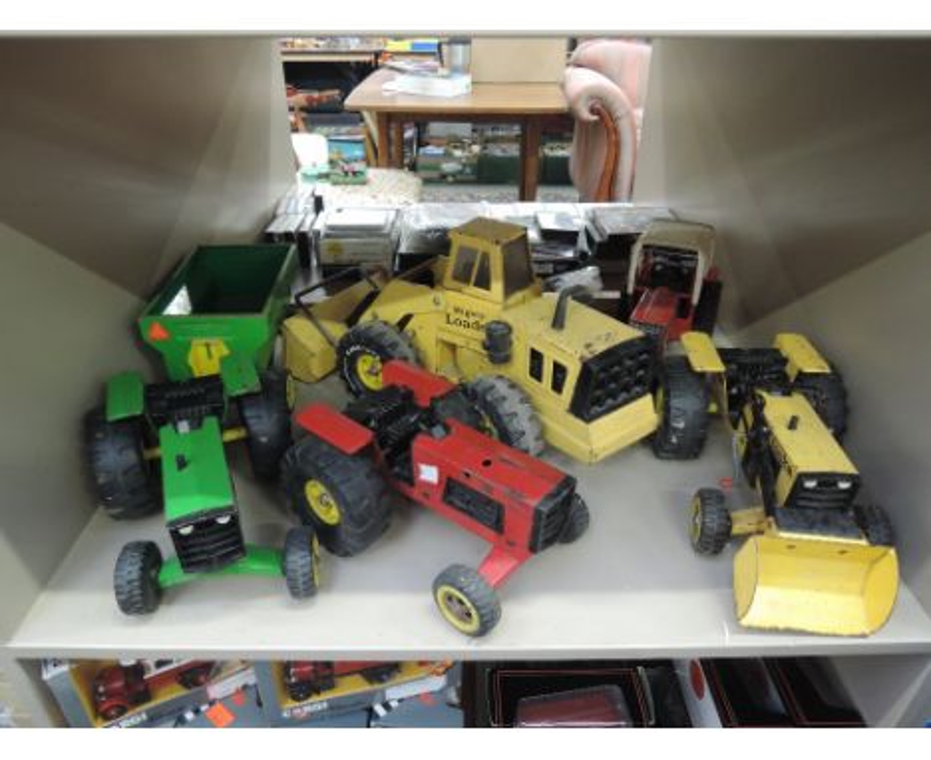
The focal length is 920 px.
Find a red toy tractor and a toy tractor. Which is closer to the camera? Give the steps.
Red toy tractor: at (430, 476), depth ~ 82.2 cm
Toy tractor: at (486, 343), depth ~ 93.4 cm
Compare the depths: 82.2 < 93.4
Answer: red toy tractor
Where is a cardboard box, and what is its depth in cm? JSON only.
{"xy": [132, 699], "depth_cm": 90.3}
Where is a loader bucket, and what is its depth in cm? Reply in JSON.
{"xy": [814, 585], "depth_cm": 76.6}
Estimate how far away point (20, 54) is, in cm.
75.7
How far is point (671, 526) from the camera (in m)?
0.865
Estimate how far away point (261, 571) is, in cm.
79.2
